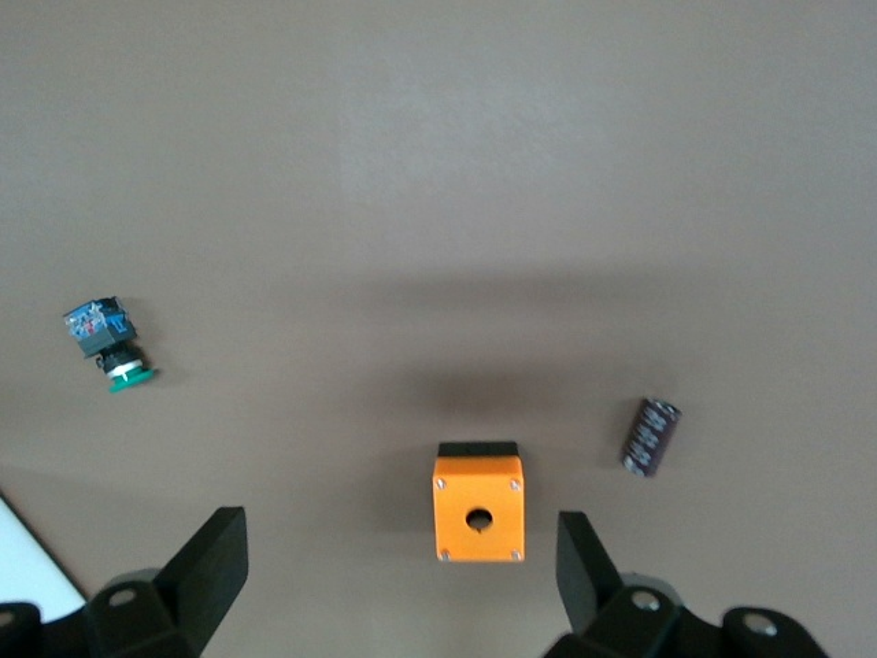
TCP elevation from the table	29.8 centimeters
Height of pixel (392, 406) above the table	0.0 centimeters
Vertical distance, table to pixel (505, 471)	5.4 centimeters
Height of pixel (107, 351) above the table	2.7 centimeters
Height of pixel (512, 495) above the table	6.2 centimeters
